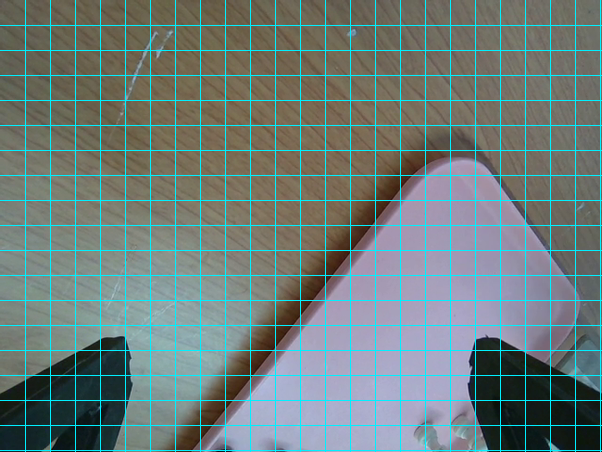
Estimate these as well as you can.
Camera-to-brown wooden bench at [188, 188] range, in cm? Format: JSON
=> {"answer_cm": 14.7}
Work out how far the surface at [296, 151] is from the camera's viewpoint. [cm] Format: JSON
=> {"answer_cm": 15.9}
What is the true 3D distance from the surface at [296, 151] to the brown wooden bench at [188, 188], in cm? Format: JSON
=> {"answer_cm": 4.8}
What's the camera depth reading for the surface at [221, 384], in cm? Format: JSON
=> {"answer_cm": 19.0}
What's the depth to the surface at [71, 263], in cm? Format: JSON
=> {"answer_cm": 14.0}
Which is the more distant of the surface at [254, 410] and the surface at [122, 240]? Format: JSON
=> {"answer": "surface at [254, 410]"}
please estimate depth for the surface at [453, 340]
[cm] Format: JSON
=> {"answer_cm": 24.9}
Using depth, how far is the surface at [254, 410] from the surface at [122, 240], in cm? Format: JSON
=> {"answer_cm": 12.0}
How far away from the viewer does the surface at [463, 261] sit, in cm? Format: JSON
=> {"answer_cm": 22.2}
